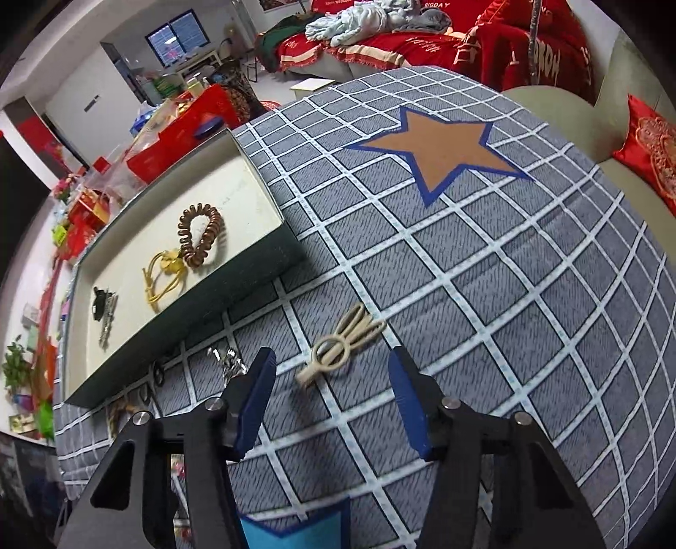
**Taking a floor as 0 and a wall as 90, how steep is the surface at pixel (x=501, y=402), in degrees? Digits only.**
0

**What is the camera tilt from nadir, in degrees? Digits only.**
32

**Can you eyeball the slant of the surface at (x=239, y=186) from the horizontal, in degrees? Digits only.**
1

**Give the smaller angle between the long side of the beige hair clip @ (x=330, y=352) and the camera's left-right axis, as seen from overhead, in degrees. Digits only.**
45

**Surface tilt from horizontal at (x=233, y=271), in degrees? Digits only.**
90

